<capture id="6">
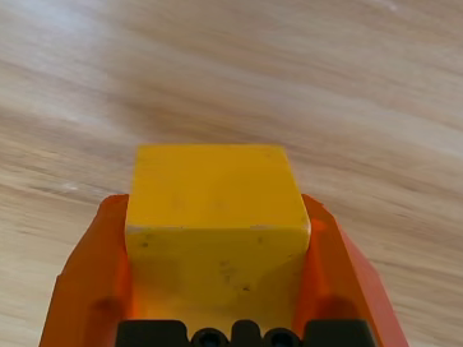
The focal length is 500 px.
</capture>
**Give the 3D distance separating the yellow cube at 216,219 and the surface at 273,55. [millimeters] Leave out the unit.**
74

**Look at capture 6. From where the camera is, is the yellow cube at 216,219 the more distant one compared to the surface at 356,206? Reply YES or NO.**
NO

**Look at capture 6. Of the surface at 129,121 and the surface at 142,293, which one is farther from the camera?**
surface at 129,121

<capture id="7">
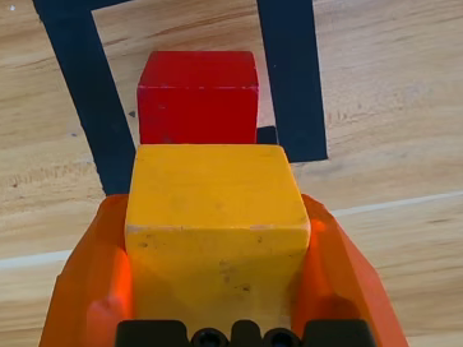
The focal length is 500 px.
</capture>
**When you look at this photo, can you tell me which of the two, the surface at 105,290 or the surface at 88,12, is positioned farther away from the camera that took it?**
surface at 88,12

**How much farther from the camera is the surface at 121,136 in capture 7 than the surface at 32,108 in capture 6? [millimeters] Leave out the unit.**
53

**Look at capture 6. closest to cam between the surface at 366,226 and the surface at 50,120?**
surface at 50,120

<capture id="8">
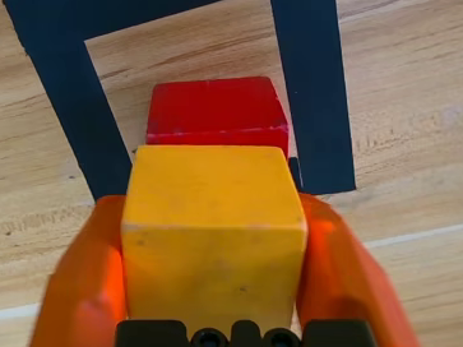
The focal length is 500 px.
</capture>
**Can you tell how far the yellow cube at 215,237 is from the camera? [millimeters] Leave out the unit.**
108

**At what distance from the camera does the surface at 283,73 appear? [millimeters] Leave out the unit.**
173

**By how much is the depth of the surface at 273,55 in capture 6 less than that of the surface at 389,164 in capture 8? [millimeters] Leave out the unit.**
29

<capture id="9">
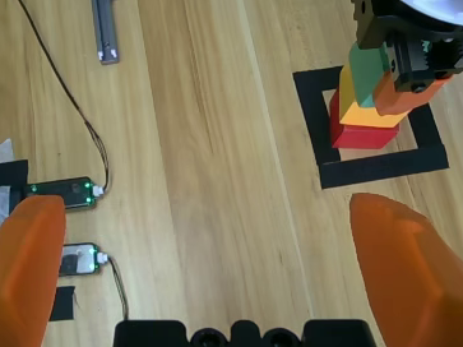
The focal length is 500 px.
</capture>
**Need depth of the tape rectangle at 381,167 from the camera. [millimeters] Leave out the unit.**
405

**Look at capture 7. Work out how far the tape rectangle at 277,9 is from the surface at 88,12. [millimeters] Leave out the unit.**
72

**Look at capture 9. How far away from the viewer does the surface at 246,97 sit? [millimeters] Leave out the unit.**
417

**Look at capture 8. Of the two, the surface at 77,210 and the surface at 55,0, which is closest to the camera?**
surface at 55,0

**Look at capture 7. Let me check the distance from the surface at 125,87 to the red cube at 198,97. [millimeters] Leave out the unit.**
54

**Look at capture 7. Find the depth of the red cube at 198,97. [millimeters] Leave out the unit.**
162

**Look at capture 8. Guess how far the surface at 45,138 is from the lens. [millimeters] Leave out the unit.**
181

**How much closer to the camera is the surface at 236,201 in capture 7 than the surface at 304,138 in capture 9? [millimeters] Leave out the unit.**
291

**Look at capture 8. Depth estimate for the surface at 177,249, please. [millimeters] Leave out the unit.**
110

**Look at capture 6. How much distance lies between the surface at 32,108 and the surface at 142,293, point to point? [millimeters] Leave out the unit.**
80

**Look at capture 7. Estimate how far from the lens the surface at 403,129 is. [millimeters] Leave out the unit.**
215

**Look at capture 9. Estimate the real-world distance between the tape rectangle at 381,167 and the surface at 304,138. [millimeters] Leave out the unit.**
64

